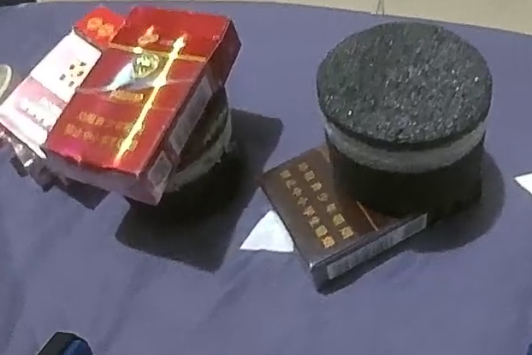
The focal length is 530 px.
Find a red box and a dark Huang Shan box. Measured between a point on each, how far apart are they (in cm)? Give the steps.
Red box: at (124, 130), depth ≈ 22.2 cm
Dark Huang Shan box: at (333, 231), depth ≈ 23.9 cm
Difference in the image plane ≈ 10.2 cm
Depth difference = 23.9 - 22.2 = 1.7 cm
Straight-line distance = √(difference in the image plane² + depth difference²) = √(10.2² + 1.7²) = 10.3 cm
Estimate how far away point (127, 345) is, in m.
0.24
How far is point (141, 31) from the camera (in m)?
0.25
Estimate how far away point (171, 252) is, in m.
0.27
